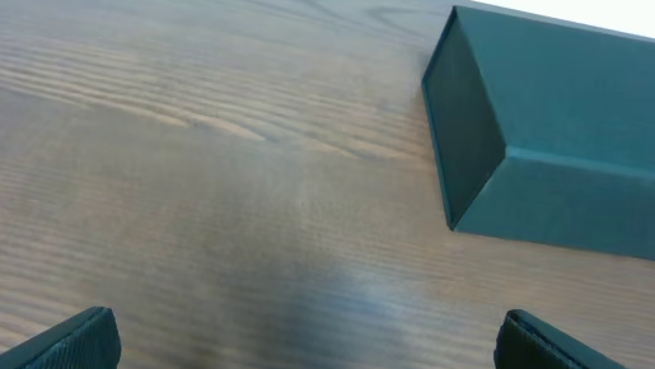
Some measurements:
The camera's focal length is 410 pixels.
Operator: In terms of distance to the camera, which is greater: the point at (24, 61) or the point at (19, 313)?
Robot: The point at (24, 61)
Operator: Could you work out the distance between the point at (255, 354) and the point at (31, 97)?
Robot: 26.4 centimeters
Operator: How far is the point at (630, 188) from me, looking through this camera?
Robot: 26.3 centimeters
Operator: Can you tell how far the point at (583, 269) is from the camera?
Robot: 30.5 centimeters
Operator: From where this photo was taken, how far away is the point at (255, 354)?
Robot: 22.2 centimeters
